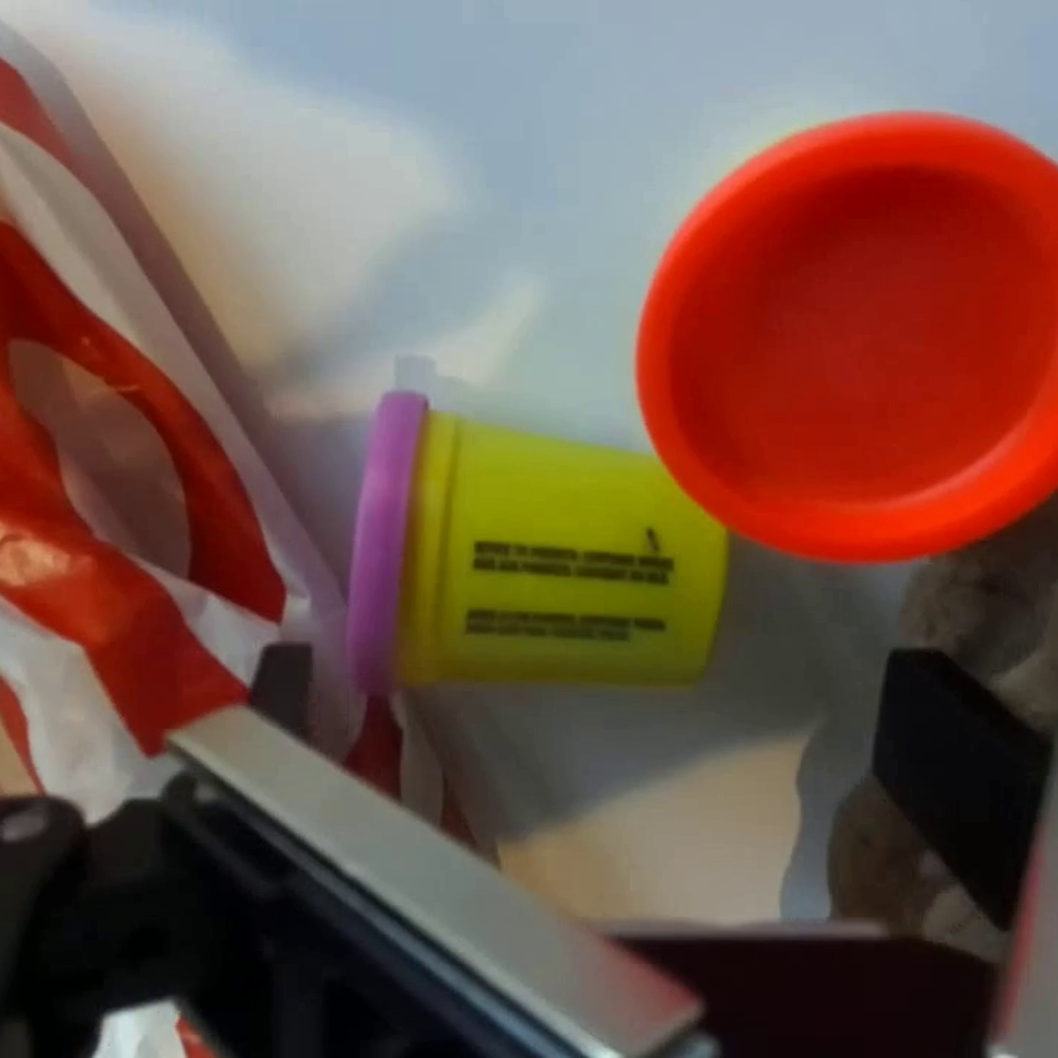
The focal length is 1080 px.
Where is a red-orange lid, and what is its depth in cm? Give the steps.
Location: (892, 313)
Endpoints: (887, 115), (887, 560)
Apparent size = 560 - 115 = 445 px
Physical size: about 5.3 cm
Depth = focal length * physical size / apparent size = 1080 * 5.3 / 445 = 12.9 cm
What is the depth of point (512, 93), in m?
0.17
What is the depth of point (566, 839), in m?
0.23
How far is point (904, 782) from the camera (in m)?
0.15
